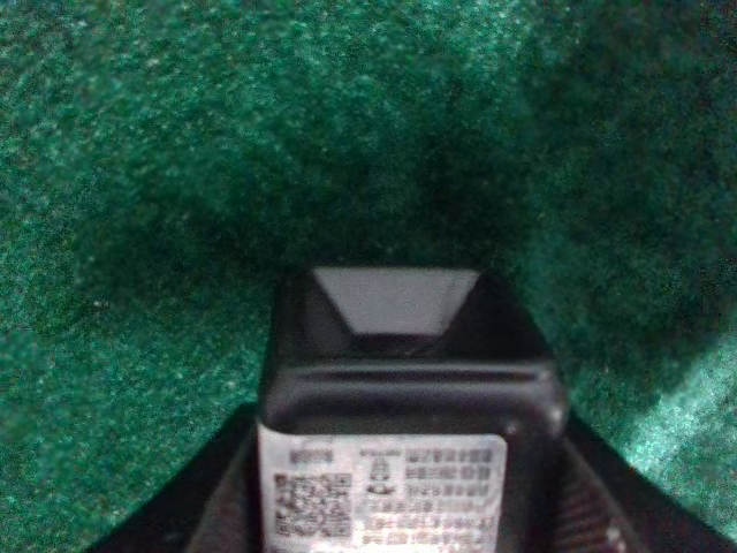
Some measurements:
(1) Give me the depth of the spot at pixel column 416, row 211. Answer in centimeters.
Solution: 12.8 cm
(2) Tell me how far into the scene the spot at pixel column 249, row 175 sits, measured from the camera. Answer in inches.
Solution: 4.8 in
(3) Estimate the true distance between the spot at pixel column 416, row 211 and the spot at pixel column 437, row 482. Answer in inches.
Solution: 2.1 in
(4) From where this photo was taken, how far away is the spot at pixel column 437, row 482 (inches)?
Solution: 3.6 in
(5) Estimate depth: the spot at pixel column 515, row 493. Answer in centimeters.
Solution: 9.3 cm
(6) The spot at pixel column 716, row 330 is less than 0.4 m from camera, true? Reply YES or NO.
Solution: YES
